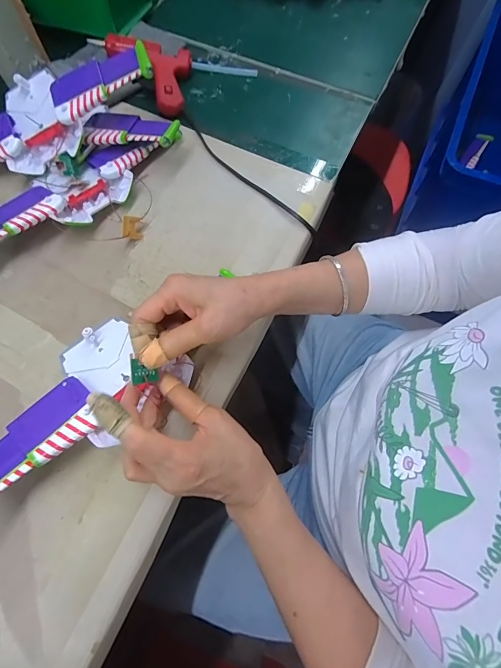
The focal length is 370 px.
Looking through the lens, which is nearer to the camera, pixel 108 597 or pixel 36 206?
pixel 108 597

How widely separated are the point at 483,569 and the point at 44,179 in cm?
50.4

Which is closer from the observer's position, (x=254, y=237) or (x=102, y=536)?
(x=102, y=536)

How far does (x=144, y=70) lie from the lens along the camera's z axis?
36.9 centimetres

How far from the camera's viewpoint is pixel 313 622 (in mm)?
303

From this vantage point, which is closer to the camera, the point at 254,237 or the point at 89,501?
the point at 89,501

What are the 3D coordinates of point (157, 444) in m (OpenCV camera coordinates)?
(-0.064, 0.073, 0.265)

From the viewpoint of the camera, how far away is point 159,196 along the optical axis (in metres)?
0.438

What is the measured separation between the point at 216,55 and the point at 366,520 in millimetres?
616

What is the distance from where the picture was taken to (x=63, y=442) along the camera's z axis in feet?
1.008

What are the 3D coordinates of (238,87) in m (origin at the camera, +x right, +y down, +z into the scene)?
(-0.018, -0.361, 0.506)

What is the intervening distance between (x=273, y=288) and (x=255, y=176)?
0.205m

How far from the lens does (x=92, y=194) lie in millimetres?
413

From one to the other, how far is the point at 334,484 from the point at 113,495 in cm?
20.3

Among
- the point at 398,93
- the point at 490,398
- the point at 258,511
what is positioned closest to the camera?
the point at 490,398

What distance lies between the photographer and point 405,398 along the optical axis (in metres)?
0.238

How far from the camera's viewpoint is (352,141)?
47.5cm

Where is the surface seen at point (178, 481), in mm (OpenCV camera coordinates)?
(-52, 101, 276)

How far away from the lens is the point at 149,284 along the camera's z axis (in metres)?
0.400

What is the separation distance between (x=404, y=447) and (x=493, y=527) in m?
0.052

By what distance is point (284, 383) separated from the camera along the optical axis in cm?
66.4

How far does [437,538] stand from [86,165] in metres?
0.477

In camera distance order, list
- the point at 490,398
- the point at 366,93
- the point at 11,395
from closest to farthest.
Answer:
1. the point at 490,398
2. the point at 11,395
3. the point at 366,93
